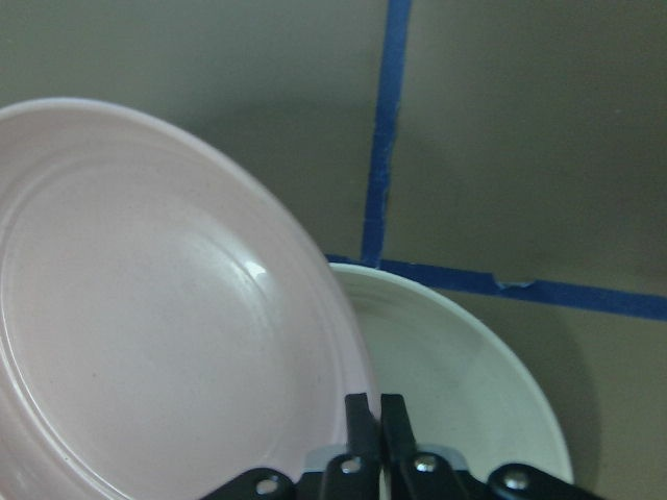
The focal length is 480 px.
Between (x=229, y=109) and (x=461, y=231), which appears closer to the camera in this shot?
(x=461, y=231)

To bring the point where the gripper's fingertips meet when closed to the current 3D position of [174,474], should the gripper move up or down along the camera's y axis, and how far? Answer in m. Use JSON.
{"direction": "down", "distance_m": 0.037}

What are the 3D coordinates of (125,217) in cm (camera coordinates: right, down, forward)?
(-7.9, -1.3, 18.0)

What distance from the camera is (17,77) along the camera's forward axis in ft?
0.86

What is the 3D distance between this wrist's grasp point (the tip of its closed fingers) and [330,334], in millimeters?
33

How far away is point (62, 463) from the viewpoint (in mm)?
223

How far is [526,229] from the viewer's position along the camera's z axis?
20.1 centimetres

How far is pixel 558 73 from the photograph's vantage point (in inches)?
7.40

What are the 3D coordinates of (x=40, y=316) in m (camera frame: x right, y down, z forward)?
(-0.130, 0.028, 0.212)

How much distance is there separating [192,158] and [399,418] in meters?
0.10

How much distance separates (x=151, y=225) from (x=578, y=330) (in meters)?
0.18

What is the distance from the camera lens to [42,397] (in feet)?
0.72

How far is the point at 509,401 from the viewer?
7.78 inches

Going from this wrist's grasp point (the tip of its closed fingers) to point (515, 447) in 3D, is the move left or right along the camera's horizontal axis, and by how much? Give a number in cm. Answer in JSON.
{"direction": "right", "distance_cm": 6.4}

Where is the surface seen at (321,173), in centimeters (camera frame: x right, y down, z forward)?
(-0.7, -3.6, 22.2)

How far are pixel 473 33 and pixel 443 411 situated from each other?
16.1 centimetres

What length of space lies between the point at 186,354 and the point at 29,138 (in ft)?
0.32

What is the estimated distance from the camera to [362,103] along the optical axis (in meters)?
0.21

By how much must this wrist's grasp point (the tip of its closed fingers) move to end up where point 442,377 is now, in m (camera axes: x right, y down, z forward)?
(0.034, -0.002, 0.051)

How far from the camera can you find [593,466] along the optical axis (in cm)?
21.0

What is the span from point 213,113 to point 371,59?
0.262ft

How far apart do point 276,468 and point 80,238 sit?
120 mm

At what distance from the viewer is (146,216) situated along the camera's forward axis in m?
0.18

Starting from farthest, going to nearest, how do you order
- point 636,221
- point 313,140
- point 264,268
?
point 313,140, point 636,221, point 264,268

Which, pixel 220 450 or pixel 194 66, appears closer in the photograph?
pixel 220 450

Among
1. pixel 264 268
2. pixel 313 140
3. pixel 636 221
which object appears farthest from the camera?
pixel 313 140
